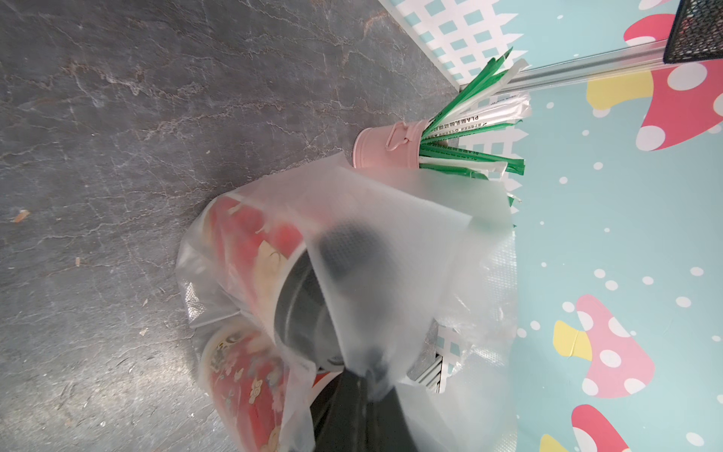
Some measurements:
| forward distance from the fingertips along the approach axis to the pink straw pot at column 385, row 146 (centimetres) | 28.9 |
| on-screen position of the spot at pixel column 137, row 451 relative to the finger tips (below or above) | below |
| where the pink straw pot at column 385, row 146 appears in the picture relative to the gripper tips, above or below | above |
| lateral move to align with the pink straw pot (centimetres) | right by 3.1 |
